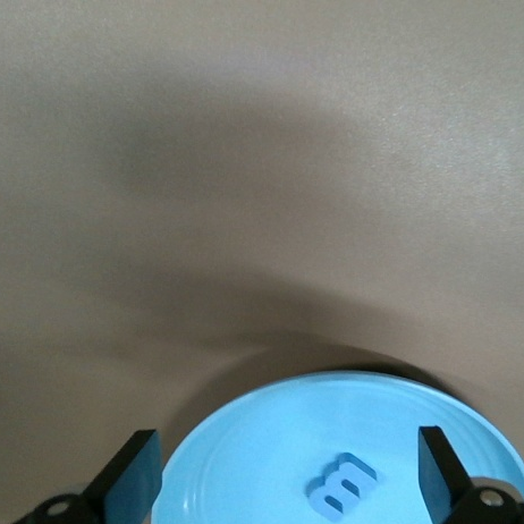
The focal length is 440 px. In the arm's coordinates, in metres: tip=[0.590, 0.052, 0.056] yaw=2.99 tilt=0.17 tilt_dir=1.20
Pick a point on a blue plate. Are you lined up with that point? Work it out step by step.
Blue plate: at (237, 453)
Going straight down, the gripper lands at: (298, 376)
Offset right in the picture ≈ -0.035 m
Offset up in the picture ≈ -0.052 m
Picture right, in the arm's axes = (cos(yaw), sin(yaw)) = (cos(2.99), sin(2.99)) = (-0.989, 0.151)
Picture up, in the arm's axes = (-sin(yaw), cos(yaw)) = (-0.151, -0.989)
Move = offset right · picture right + offset up · picture up = -0.035 · (-0.989, 0.151) + (-0.052) · (-0.151, -0.989) = (0.042, 0.046) m
Goal = tip + move = (0.590, 0.052) + (0.042, 0.046) = (0.632, 0.098) m
Length of the move = √(0.042² + 0.046²) = 0.062 m
Lined up (within 0.02 m)? 0.062 ≥ 0.02, so no
